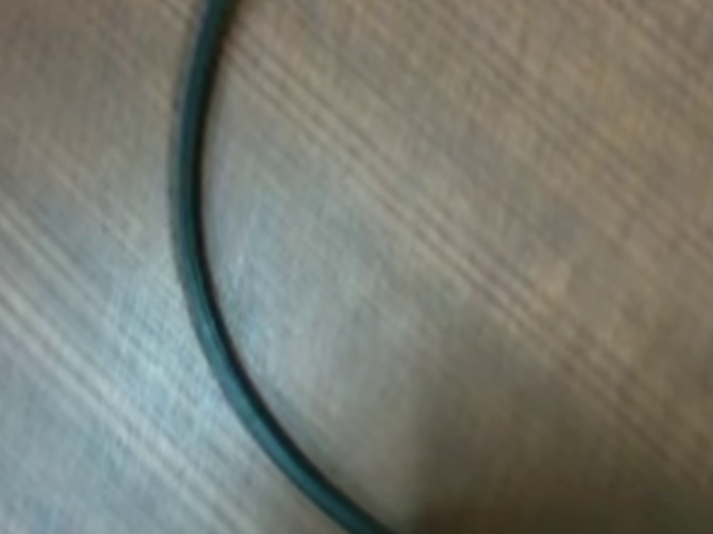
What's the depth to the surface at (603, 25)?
12.0 cm

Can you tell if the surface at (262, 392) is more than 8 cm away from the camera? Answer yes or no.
yes

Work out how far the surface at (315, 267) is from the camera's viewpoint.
11.1 cm

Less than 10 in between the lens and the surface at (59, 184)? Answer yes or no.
yes

